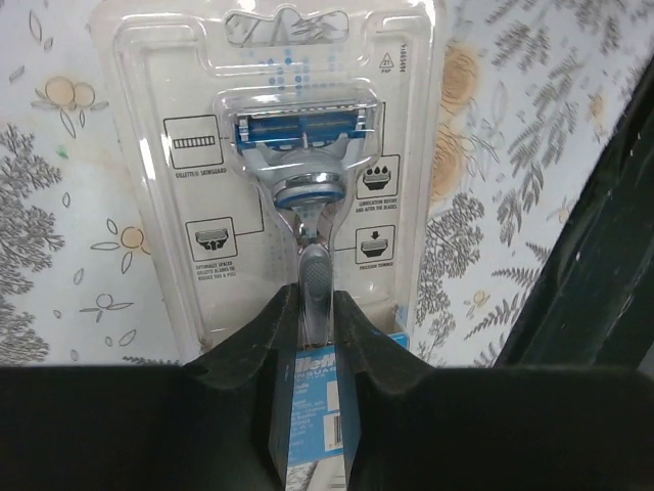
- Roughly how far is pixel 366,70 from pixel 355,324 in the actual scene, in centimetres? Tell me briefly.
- The distance of pixel 366,70 from pixel 355,324 is about 7.7 cm.
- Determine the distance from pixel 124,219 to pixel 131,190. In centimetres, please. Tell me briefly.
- Pixel 131,190 lies at a distance from pixel 124,219 of about 1.3 cm.
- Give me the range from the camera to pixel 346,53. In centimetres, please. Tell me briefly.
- Looking through the camera, pixel 346,53 is about 11.9 cm away.
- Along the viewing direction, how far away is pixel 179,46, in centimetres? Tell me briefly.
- Looking through the camera, pixel 179,46 is about 10.8 cm away.
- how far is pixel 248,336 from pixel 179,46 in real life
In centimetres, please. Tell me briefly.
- As the crow flies, pixel 179,46 to pixel 248,336 is 8.0 cm.
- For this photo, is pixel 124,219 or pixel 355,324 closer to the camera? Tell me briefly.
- Between pixel 124,219 and pixel 355,324, the one more in the foreground is pixel 355,324.
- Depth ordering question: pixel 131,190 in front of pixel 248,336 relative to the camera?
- No.
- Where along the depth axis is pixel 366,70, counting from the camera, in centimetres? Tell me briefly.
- From where the picture was taken, pixel 366,70 is about 12.2 cm away.
